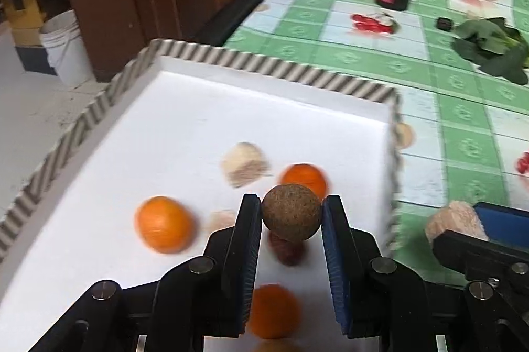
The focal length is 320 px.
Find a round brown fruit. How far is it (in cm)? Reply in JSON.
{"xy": [289, 206], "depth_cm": 11.5}
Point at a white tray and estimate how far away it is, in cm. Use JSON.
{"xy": [158, 133], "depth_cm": 24.6}
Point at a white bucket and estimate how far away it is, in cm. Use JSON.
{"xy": [62, 41], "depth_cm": 136.5}
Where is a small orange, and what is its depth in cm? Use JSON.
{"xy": [163, 222], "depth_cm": 16.4}
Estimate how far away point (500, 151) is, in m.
0.255
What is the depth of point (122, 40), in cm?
135.7
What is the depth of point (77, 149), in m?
0.202
